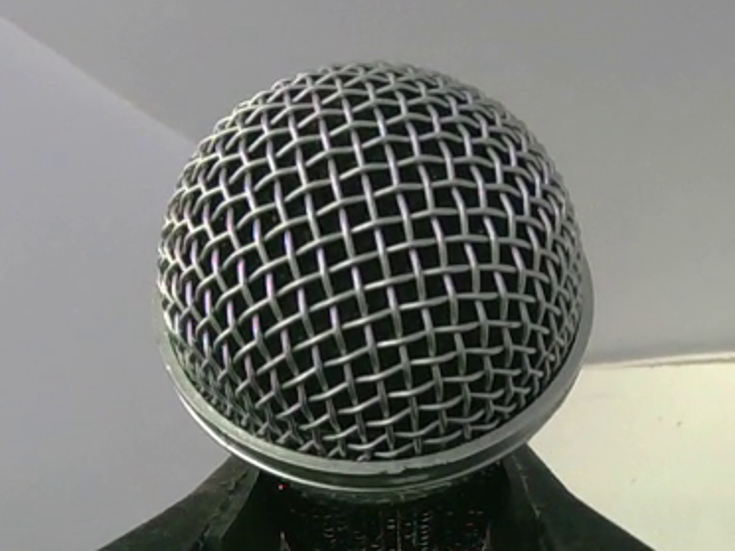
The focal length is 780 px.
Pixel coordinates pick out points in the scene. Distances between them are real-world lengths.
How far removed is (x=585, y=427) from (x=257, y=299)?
0.810 metres

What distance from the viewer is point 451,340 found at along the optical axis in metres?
0.084

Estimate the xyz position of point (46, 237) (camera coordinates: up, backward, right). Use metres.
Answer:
(0.035, -0.792, -0.316)

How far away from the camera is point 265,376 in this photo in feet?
0.282

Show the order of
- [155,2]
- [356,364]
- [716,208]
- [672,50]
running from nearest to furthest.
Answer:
[356,364]
[672,50]
[716,208]
[155,2]

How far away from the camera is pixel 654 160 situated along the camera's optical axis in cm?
54.1

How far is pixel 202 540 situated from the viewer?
0.299 feet

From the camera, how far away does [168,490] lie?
2.628ft

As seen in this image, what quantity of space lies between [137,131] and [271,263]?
2.652ft

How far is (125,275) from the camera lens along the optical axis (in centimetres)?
81.7

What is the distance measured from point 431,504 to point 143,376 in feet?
2.432

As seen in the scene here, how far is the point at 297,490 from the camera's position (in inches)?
4.50

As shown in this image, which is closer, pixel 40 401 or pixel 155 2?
pixel 155 2

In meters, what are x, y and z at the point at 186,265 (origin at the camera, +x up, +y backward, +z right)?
(0.001, -0.092, -0.021)

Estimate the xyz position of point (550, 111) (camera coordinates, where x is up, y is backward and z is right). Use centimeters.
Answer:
(11.5, -55.2, 12.9)

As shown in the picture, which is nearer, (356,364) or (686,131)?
(356,364)

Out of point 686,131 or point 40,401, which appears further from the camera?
point 40,401

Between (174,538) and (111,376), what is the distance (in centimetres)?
74.5

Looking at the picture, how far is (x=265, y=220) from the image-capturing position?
8.7 centimetres

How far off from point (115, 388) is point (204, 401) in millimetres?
750

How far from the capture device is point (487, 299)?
3.34 inches

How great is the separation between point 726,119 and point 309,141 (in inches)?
17.89

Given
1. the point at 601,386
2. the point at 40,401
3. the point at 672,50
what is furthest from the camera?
the point at 601,386
